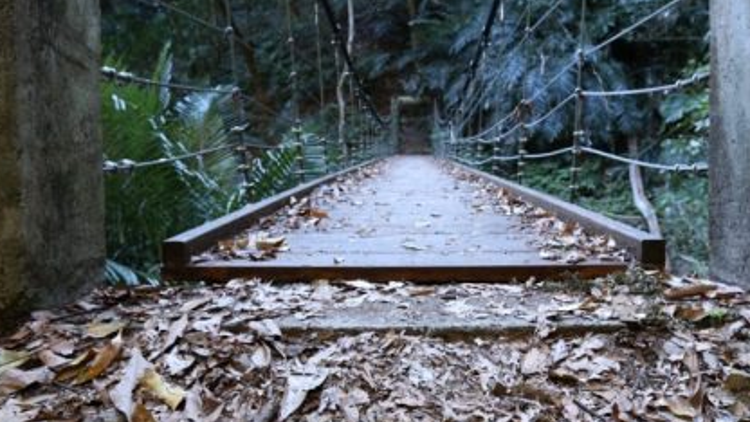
Along its longest axis, the wooden plank located at x=390, y=271 measures one hundred three centimetres.
